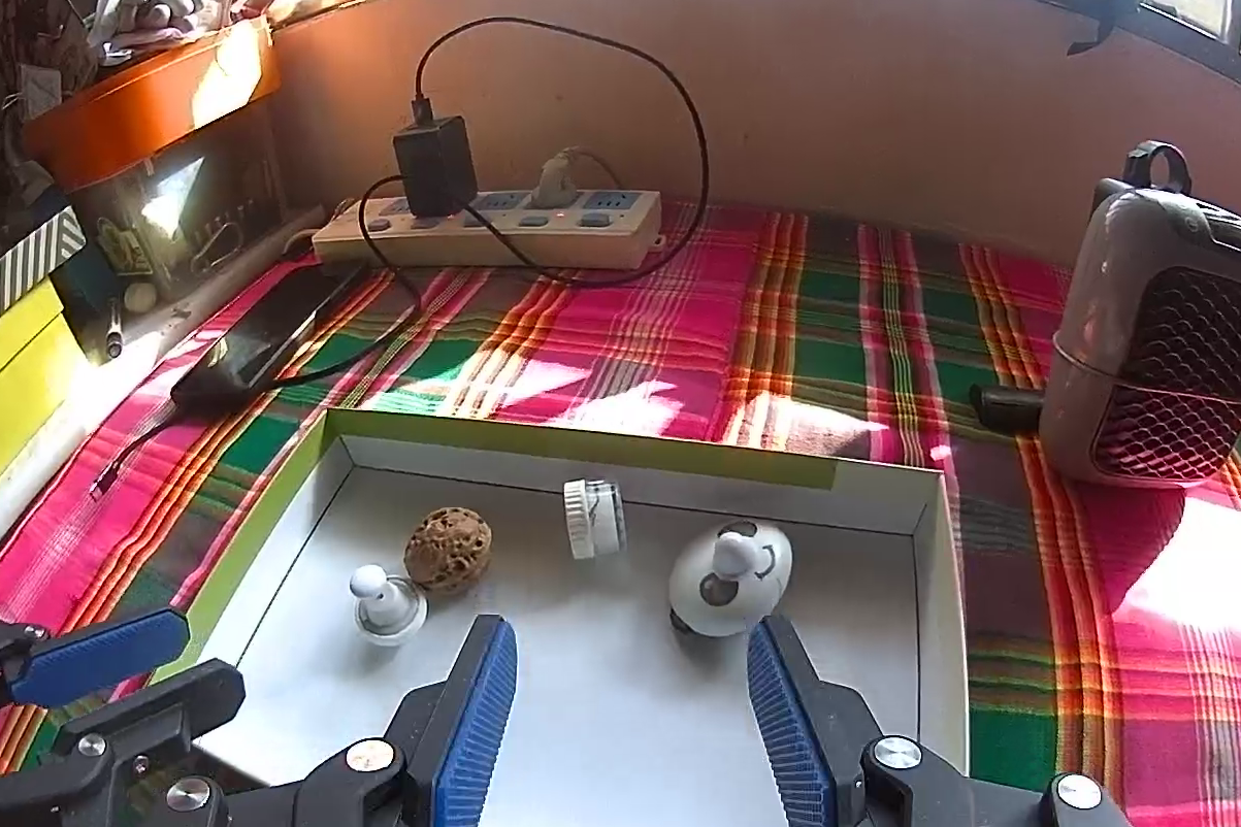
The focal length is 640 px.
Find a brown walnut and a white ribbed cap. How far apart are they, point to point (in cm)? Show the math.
Brown walnut: pixel (448, 548), depth ≈ 20.2 cm
White ribbed cap: pixel (595, 517), depth ≈ 20.9 cm
Offset across the image ≈ 4.9 cm
Depth offset = 20.9 - 20.2 = 0.7 cm
Total distance = sqrt(offset across the image^2 + depth offset^2) = sqrt(4.9^2 + 0.7^2) = 4.9 cm
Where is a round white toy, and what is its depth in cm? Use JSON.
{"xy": [729, 579], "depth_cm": 19.2}
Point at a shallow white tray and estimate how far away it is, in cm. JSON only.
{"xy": [631, 741], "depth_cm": 17.9}
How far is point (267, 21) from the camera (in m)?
0.39
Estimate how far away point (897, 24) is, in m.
0.31
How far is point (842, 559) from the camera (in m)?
0.22
